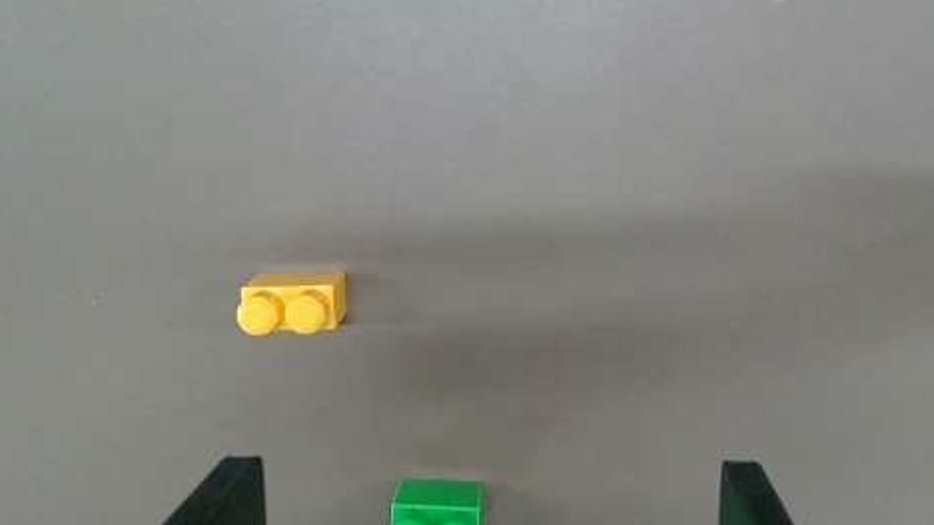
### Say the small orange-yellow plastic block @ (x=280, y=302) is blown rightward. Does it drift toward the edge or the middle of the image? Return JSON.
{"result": "the middle"}

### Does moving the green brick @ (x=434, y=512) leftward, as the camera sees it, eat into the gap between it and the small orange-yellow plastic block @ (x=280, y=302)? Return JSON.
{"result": "yes"}

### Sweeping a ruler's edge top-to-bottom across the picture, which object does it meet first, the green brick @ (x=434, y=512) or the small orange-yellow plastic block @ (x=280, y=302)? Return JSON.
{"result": "the small orange-yellow plastic block"}

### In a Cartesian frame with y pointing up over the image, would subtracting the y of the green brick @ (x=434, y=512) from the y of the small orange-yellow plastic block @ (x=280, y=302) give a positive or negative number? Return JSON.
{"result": "positive"}

